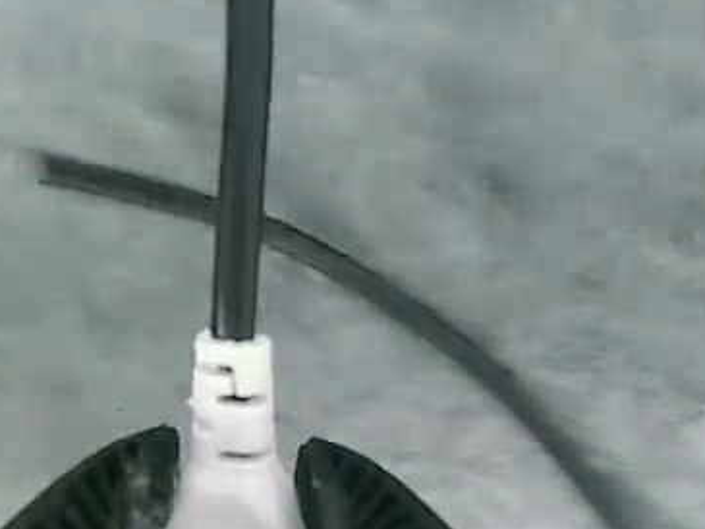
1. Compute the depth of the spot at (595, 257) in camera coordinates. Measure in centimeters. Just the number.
14.3
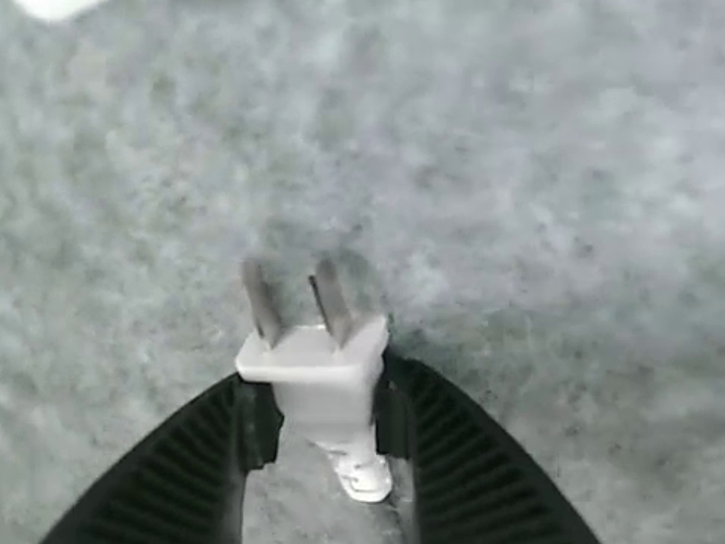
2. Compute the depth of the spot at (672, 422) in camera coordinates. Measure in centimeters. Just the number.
10.4
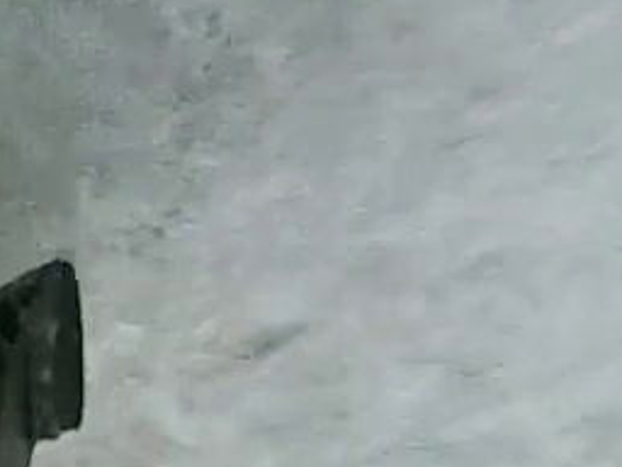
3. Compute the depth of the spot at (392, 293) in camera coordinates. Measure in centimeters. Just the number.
22.7
